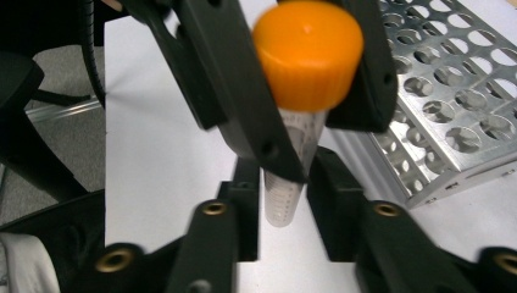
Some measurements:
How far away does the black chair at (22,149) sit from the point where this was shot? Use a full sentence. Judging by eye, the black chair at (22,149) is 14.5 inches from the camera.
